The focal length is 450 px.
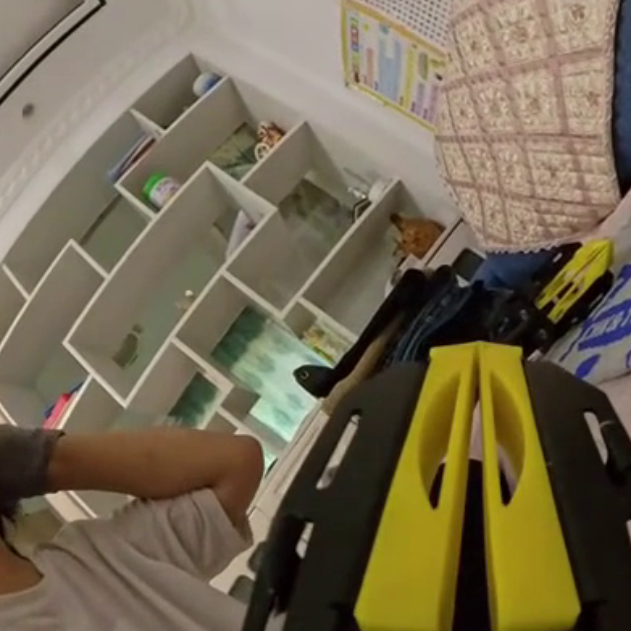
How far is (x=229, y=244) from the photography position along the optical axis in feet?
9.64

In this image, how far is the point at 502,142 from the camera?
122.7 centimetres

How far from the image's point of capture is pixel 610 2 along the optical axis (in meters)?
0.65

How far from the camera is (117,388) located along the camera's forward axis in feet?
8.63

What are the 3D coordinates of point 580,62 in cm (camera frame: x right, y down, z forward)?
(52.9, -58.1, 78.7)

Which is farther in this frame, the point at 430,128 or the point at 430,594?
the point at 430,128

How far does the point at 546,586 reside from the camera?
52mm

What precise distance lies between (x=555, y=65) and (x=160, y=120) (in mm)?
3097

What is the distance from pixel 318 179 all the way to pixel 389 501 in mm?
3476

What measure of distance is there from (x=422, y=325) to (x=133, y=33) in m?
3.25

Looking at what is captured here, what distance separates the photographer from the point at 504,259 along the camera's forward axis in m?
1.55

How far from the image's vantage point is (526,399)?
0.09 metres

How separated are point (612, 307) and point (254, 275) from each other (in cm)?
251.3

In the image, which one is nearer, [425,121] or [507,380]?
[507,380]

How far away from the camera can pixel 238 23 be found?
2852mm

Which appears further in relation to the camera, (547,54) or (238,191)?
(238,191)

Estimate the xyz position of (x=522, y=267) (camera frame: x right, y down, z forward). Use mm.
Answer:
(708, -180, 1454)

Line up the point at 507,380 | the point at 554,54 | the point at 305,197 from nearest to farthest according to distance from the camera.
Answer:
the point at 507,380 → the point at 554,54 → the point at 305,197

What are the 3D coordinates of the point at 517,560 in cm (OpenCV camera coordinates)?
(2.8, 3.8, 5.7)

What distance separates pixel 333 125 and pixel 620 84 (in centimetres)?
221.8

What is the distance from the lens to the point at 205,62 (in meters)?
3.12

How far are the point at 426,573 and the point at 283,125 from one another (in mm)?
3395

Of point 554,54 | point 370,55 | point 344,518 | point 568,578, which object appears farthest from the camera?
point 370,55
